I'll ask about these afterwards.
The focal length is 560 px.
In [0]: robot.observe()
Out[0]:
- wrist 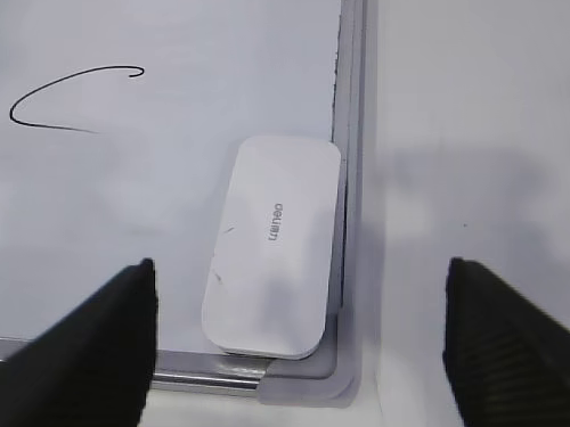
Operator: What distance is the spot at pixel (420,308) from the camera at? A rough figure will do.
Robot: approx. 0.32 metres
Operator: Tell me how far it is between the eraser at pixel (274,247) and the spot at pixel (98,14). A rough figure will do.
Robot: approx. 0.28 metres
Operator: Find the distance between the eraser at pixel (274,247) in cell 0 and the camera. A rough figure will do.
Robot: approx. 0.30 metres
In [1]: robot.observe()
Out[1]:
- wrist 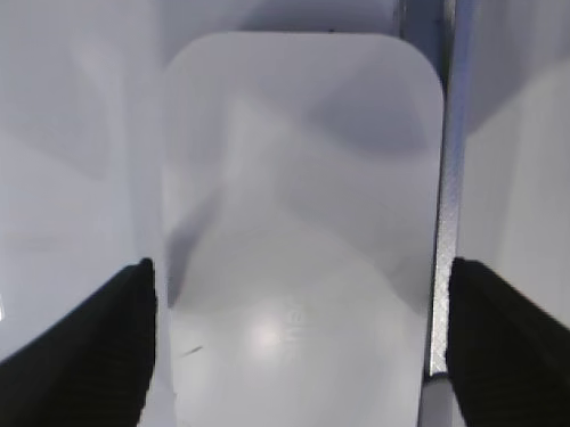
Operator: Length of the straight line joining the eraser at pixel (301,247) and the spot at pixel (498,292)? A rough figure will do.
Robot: approx. 0.05 metres
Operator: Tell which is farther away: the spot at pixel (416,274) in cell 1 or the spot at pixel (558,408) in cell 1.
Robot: the spot at pixel (416,274) in cell 1
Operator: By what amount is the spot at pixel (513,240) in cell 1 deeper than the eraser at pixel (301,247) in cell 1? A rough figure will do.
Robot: approx. 0.04 metres
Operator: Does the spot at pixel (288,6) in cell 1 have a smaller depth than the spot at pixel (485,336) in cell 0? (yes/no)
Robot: no
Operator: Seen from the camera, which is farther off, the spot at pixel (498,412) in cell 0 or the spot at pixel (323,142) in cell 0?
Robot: the spot at pixel (323,142) in cell 0
